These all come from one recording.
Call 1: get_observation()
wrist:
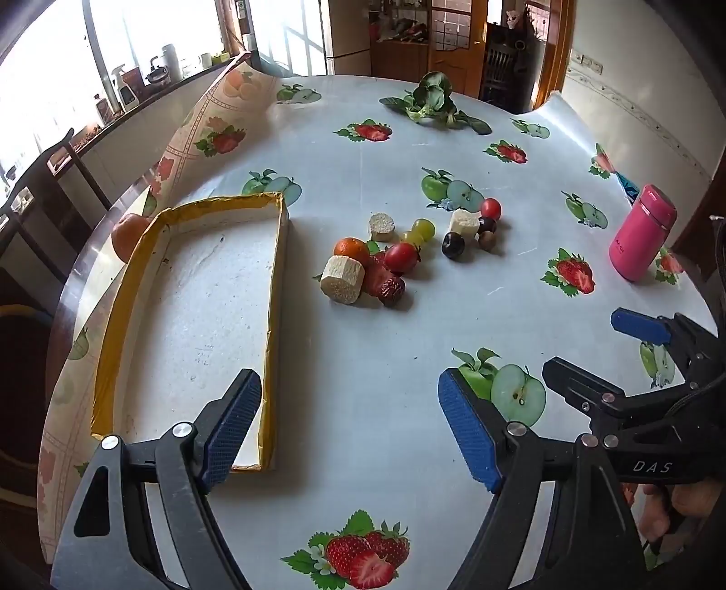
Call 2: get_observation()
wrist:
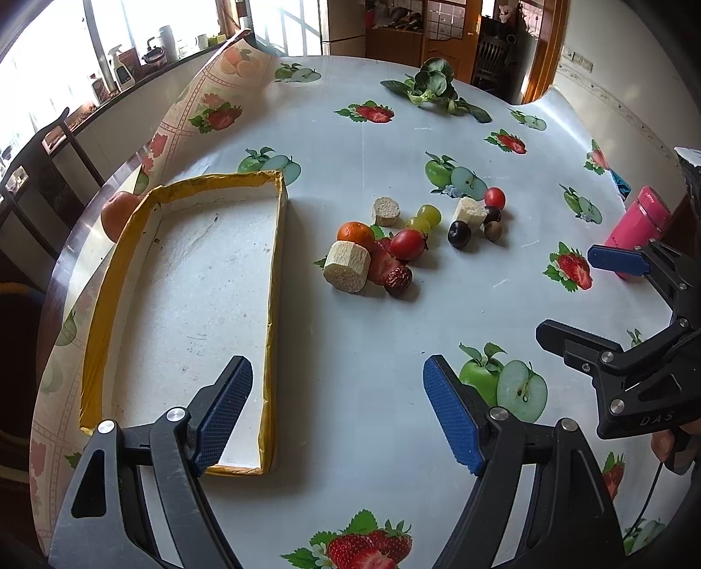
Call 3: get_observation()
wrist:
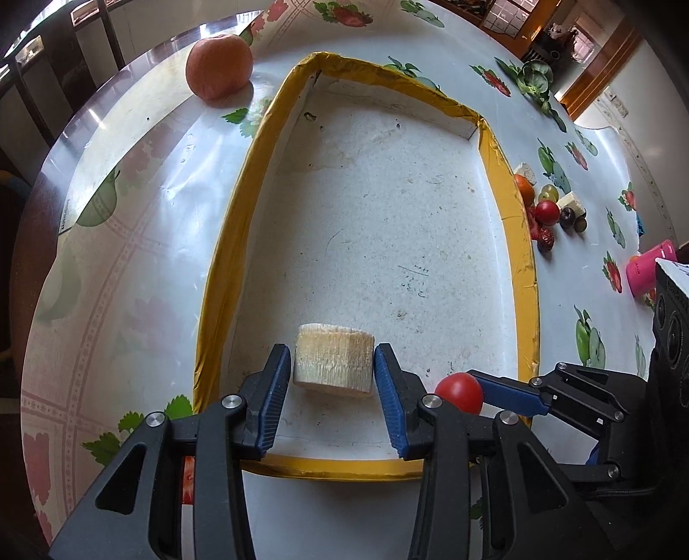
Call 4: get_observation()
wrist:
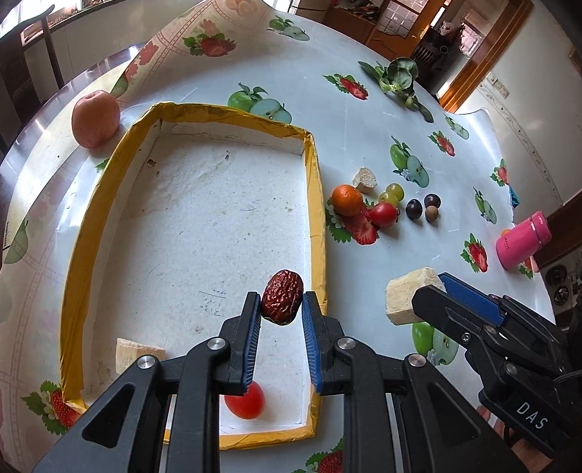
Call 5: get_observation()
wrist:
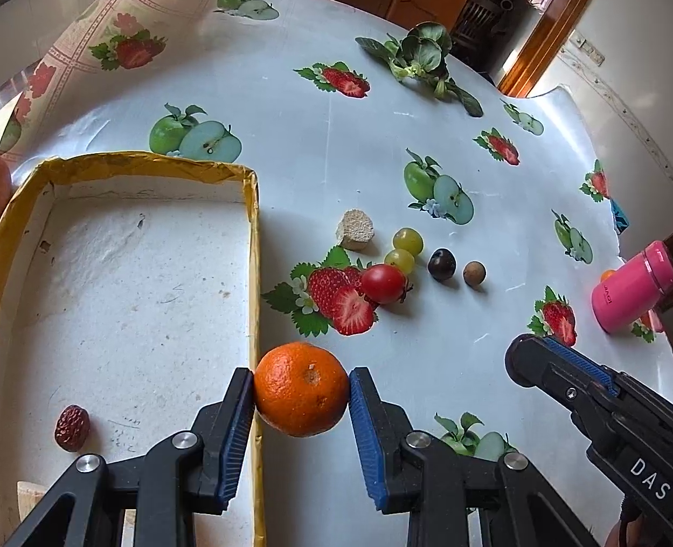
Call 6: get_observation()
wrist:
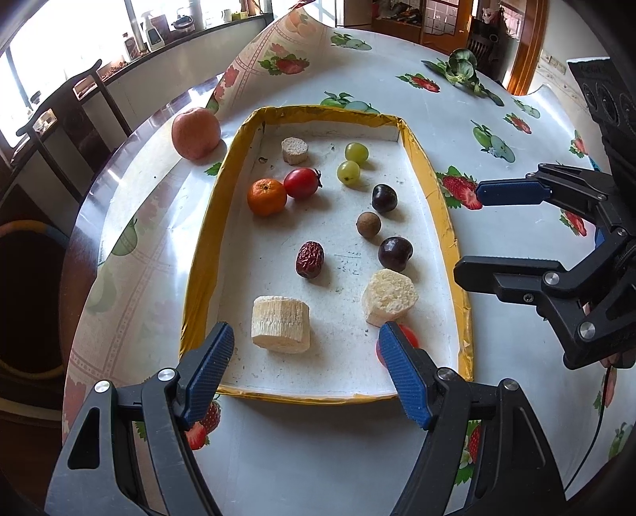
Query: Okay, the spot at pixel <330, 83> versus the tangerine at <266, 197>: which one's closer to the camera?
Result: The tangerine at <266, 197>.
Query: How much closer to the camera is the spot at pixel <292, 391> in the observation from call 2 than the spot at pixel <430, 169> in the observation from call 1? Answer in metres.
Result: 0.164 meters.
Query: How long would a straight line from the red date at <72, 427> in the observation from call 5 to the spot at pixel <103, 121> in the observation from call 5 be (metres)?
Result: Roughly 0.285 meters.
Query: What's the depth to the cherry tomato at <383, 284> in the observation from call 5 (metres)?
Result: Roughly 0.240 meters.
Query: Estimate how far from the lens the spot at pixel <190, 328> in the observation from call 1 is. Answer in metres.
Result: Roughly 0.259 meters.
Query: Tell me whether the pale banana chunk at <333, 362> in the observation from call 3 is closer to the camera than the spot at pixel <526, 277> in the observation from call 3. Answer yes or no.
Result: Yes.
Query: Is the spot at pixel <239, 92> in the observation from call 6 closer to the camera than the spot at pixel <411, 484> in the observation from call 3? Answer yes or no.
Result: No.
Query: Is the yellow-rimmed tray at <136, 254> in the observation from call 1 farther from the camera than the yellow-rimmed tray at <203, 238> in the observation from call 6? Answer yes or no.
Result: Yes.
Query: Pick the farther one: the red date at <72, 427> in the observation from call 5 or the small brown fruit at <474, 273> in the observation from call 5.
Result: The small brown fruit.
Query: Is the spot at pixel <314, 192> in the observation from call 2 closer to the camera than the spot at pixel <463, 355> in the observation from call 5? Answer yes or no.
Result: No.
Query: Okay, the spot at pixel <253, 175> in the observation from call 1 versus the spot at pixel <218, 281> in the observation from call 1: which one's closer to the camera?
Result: The spot at pixel <218, 281> in the observation from call 1.
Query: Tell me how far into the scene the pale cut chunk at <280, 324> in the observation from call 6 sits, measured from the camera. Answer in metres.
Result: Roughly 0.142 meters.
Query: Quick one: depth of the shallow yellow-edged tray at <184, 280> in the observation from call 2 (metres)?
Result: Roughly 0.253 meters.
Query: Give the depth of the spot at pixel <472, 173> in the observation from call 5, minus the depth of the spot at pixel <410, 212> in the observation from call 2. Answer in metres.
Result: 0.083 meters.
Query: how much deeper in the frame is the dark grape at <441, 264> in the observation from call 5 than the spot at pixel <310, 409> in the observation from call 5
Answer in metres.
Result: Roughly 0.171 meters.
